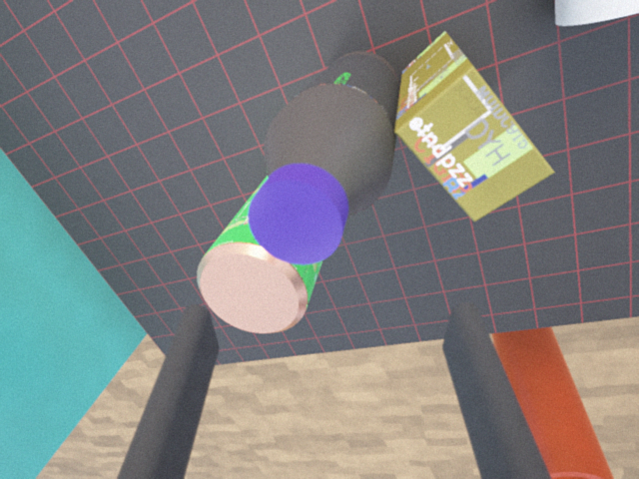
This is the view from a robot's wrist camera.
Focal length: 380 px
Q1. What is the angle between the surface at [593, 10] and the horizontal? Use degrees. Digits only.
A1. 47

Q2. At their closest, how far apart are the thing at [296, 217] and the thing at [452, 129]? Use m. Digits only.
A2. 0.004

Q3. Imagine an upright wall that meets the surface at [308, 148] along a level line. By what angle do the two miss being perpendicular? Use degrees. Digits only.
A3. 67

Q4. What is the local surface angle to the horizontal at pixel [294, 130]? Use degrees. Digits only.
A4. 67

